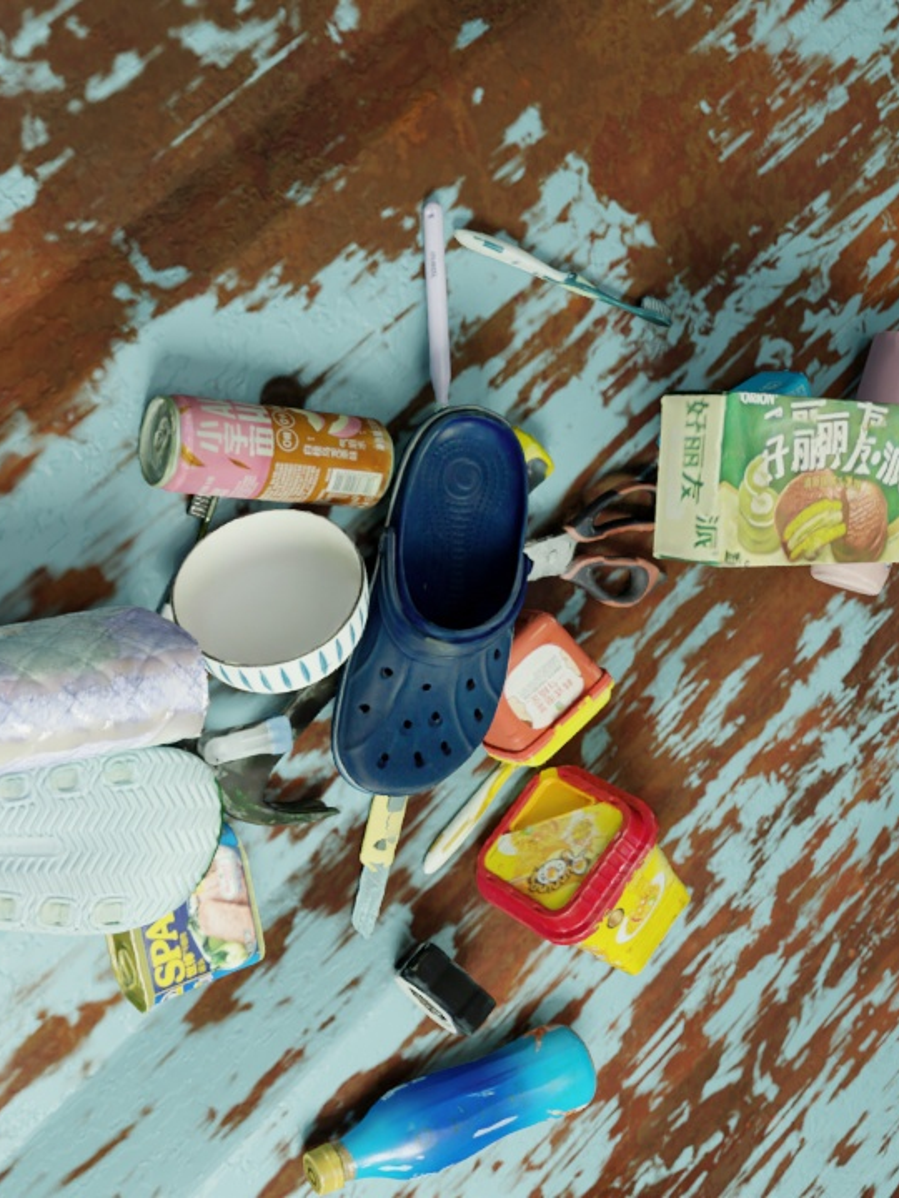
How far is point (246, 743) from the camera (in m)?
0.925
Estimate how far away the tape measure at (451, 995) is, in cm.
105.6
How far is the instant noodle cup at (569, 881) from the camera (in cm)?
108.8
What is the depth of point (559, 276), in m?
1.034
